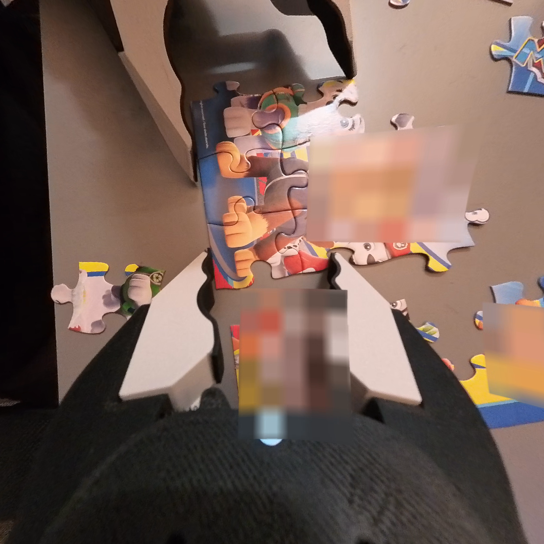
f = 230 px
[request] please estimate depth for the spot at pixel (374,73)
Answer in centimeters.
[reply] That's 16.4 centimeters.
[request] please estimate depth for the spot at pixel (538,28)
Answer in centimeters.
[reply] That's 16.7 centimeters.
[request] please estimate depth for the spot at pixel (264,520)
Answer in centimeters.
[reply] That's 3.8 centimeters.
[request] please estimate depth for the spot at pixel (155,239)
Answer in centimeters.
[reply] That's 15.4 centimeters.
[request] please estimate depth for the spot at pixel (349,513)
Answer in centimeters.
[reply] That's 3.9 centimeters.
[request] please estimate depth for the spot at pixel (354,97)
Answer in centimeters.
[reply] That's 16.3 centimeters.
